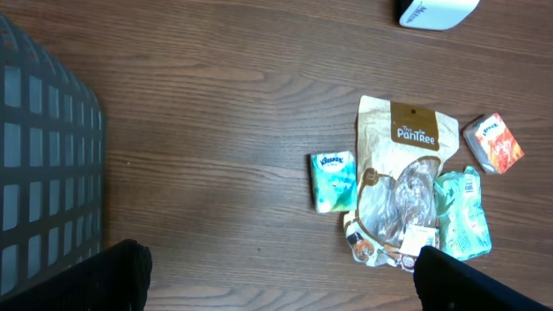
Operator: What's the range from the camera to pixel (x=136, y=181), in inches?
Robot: 14.0in
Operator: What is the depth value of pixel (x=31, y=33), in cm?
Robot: 34.5cm
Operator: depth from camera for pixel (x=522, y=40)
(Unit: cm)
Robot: 44.0cm
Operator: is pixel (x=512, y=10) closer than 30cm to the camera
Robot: no
